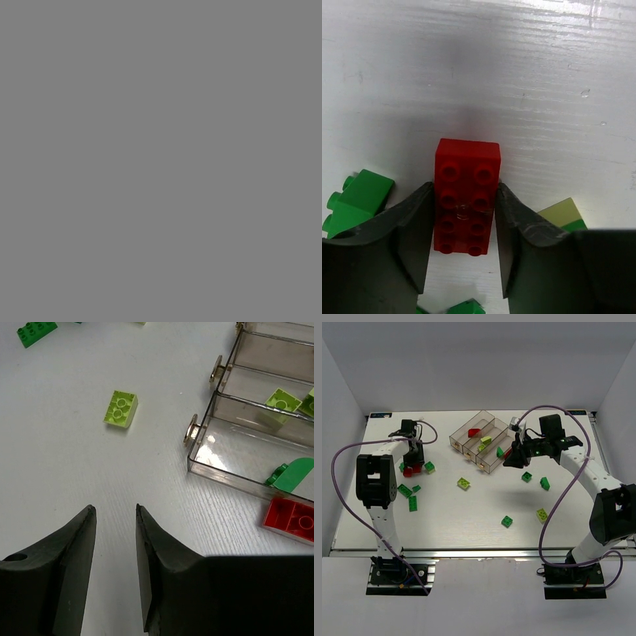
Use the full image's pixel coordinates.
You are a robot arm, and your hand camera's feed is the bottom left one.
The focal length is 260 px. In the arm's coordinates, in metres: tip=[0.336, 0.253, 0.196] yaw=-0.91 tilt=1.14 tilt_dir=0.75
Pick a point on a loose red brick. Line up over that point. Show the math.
Loose red brick: at (299, 522)
Spot straight below the gripper: (148, 530)
Gap right in the image ≈ 0.156 m
Gap up in the image ≈ 0.005 m
Image right, in the arm's axes = (cos(yaw), sin(yaw)) = (cos(-0.91), sin(-0.91)) = (0.614, -0.790)
Image up, in the arm's axes = (-sin(yaw), cos(yaw)) = (0.790, 0.614)
Move = gap right × image right + gap up × image up = 0.156 × (0.614, -0.790) + 0.005 × (0.790, 0.614) = (0.100, -0.120) m
Goal = tip + move = (0.336, 0.253) + (0.100, -0.120) = (0.436, 0.133) m
Distance to move = √(0.100² + (-0.120)²) = 0.156 m
Already lined up (within 0.02 m)? 0.156 ≥ 0.02, so no
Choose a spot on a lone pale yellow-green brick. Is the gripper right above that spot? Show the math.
Lone pale yellow-green brick: at (122, 408)
Spot straight below the gripper: (148, 530)
Gap right in the image ≈ -0.031 m
Gap up in the image ≈ 0.159 m
Image right, in the arm's axes = (cos(yaw), sin(yaw)) = (cos(-0.91), sin(-0.91)) = (0.614, -0.790)
Image up, in the arm's axes = (-sin(yaw), cos(yaw)) = (0.790, 0.614)
Move = gap right × image right + gap up × image up = -0.031 × (0.614, -0.790) + 0.159 × (0.790, 0.614) = (0.107, 0.122) m
Goal = tip + move = (0.336, 0.253) + (0.107, 0.122) = (0.443, 0.375) m
Distance to move = √(0.107² + 0.122²) = 0.162 m
Lined up (within 0.02 m)? 0.162 ≥ 0.02, so no
